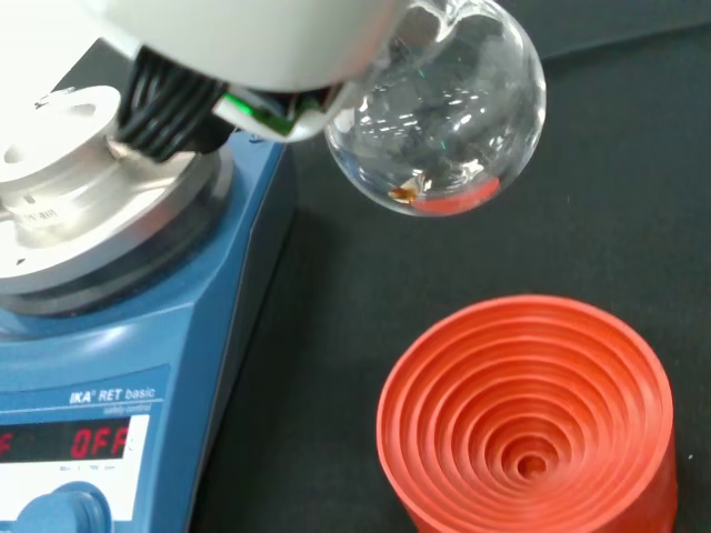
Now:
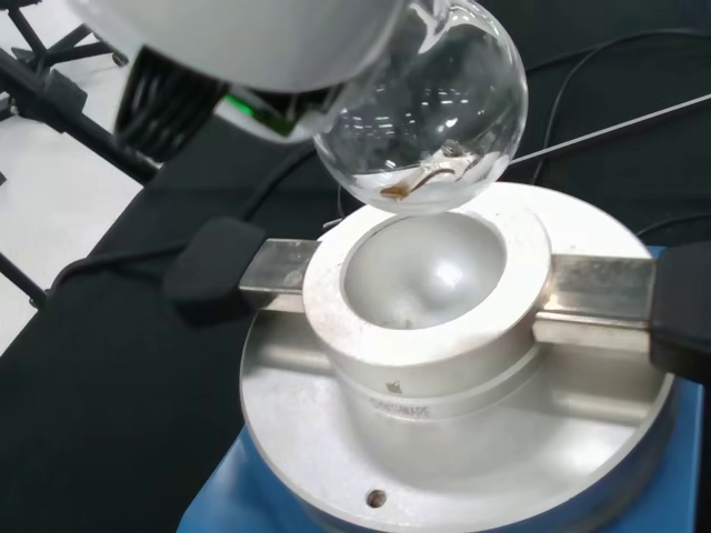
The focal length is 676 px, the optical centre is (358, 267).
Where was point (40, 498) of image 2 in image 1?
out of view
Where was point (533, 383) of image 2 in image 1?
[121, 187]
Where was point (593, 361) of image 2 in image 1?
[154, 170]
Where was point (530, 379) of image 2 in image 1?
[119, 186]
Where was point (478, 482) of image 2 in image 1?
[79, 236]
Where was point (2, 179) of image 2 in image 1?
out of view
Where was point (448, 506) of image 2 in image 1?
[60, 250]
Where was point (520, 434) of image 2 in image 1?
[107, 210]
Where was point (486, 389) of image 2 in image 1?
[85, 189]
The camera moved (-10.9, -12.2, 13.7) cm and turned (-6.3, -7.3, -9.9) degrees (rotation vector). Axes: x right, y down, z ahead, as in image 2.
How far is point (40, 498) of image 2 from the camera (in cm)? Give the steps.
Same point in image 1: out of view, so can't triangulate
Depth ≈ 31.9 cm
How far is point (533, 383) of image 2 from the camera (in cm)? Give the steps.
Same point in image 1: (121, 187)
Lens distortion: small
Without the rotation = (121, 187) rotated by (6.3, 7.3, 9.9) degrees = (233, 83)
Shift in x = 233 − 533 = -300 px
Pixels from centre = 233 − 358 = -125 px
Depth = (focal length × move right − pixels from centre × move ahead) ÷ shift = (676 × (-10.9) − (-125) × 13.7) ÷ (-300) = (-7368.4 − (-1712.5)) ÷ (-300) = -5655.9 ÷ (-300) = 18.9 cm
